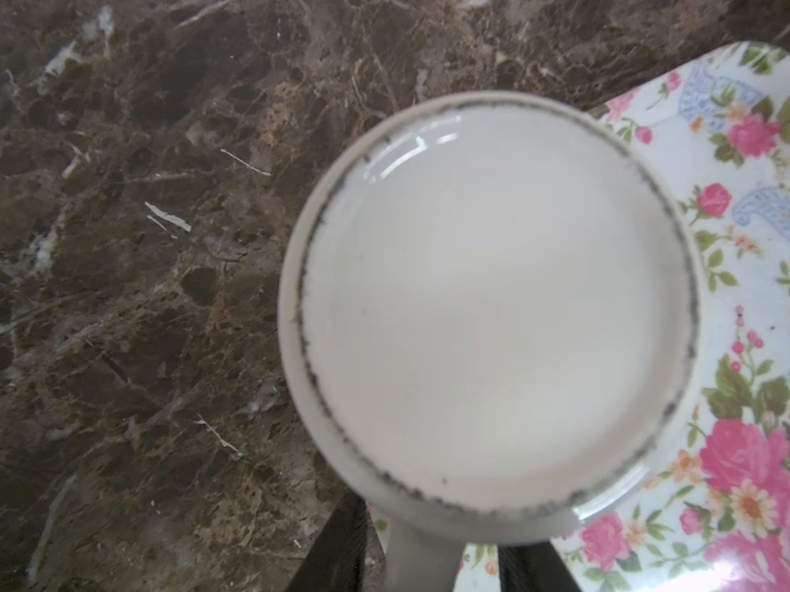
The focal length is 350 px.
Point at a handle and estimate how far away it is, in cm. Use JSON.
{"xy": [422, 557], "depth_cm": 6.8}
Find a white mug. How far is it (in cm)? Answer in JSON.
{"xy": [488, 299], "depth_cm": 6.2}
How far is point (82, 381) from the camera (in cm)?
15.3
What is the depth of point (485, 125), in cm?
6.7
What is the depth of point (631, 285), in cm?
6.0
